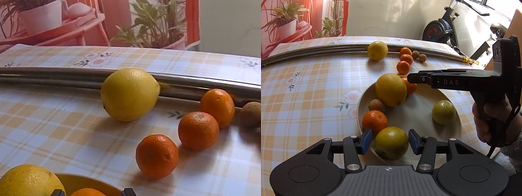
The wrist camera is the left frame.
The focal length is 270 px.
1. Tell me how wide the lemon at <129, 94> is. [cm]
5.9 cm
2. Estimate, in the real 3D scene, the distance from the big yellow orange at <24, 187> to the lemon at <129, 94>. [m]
0.141 m
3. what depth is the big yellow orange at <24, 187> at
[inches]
6.6 in
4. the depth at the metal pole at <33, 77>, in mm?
403 mm
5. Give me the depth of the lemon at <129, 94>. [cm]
25.7 cm
